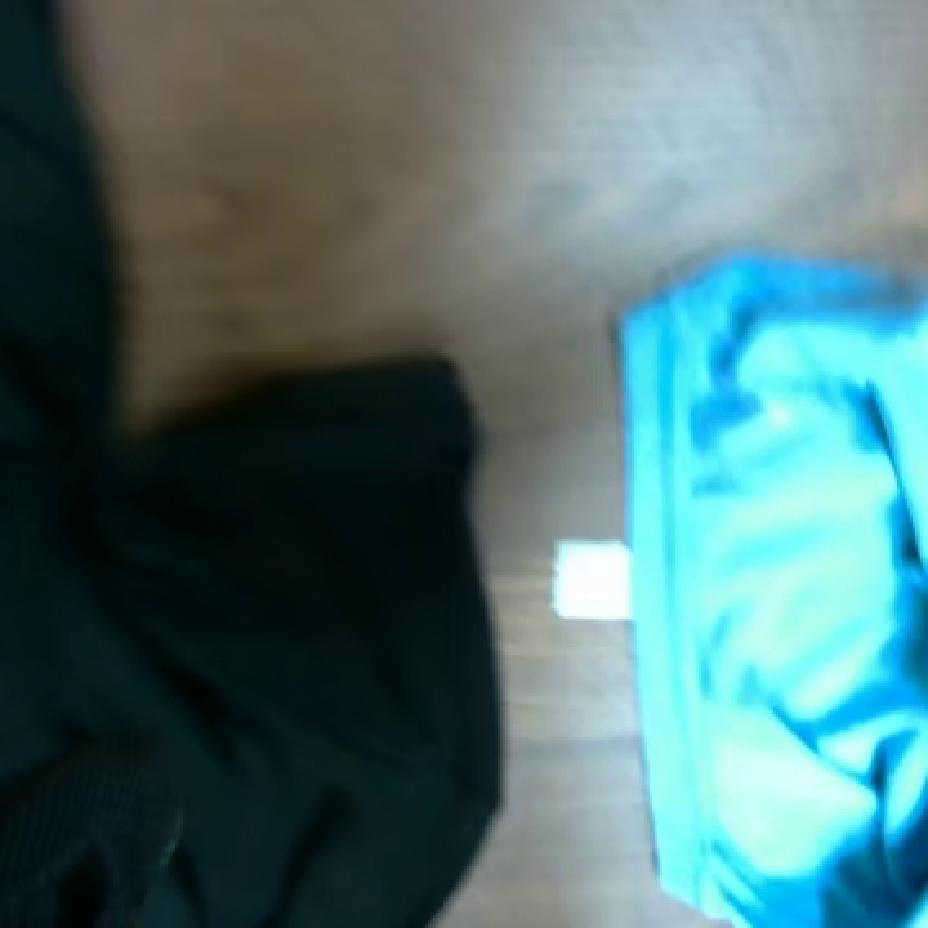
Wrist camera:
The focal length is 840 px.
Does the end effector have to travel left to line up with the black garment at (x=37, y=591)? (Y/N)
Y
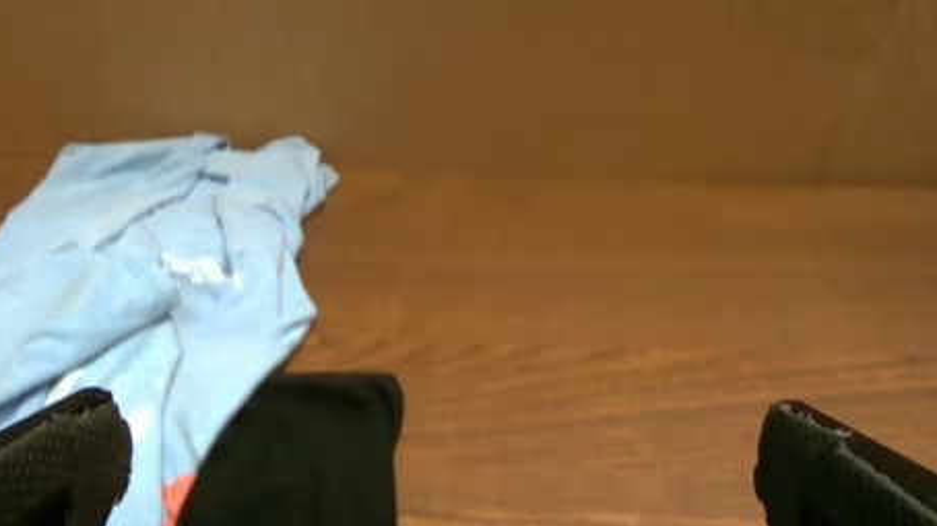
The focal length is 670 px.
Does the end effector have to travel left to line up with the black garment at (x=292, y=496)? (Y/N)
Y
